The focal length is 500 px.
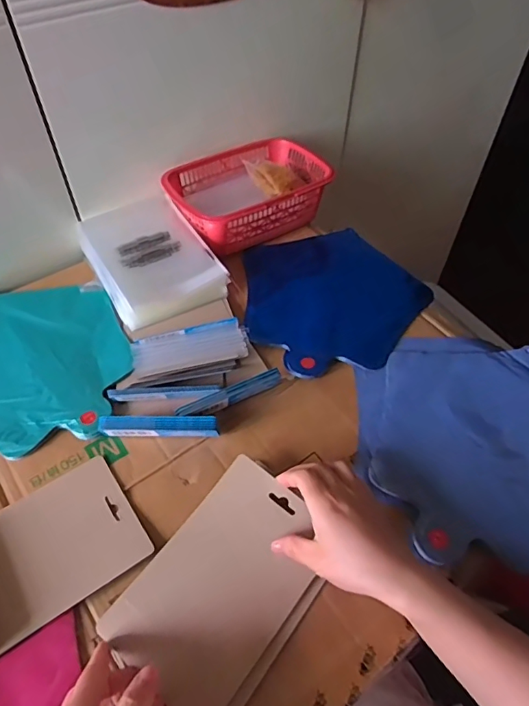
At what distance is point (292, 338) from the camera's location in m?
0.583

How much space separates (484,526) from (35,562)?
0.394 meters

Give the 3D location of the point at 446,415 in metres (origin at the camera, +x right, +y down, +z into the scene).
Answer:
(0.190, 0.066, 0.522)

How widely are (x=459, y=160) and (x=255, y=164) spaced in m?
0.755

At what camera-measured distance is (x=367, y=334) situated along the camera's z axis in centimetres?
59.4

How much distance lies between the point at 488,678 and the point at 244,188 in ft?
2.199

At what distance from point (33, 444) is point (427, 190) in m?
1.161

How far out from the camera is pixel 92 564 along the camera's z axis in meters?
0.425

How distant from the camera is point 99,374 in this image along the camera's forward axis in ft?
1.764

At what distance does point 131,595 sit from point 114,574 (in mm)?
24

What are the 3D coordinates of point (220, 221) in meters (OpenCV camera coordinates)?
(-0.056, -0.167, 0.636)

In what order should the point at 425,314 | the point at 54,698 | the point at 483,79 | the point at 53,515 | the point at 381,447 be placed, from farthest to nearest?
the point at 483,79 > the point at 425,314 > the point at 381,447 > the point at 53,515 > the point at 54,698

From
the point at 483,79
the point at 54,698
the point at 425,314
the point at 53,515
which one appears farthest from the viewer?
the point at 483,79

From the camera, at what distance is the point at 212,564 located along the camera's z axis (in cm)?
42.5

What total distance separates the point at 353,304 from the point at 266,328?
0.389 feet

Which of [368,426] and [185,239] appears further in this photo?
[185,239]

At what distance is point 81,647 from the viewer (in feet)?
1.288

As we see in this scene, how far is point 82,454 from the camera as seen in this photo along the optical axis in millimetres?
493

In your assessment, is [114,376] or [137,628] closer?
[137,628]

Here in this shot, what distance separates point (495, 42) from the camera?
3.504 feet

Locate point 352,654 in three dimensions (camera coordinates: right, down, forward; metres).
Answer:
(0.070, 0.241, 0.399)

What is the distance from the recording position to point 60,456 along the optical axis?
492 mm

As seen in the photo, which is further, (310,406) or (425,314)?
(425,314)
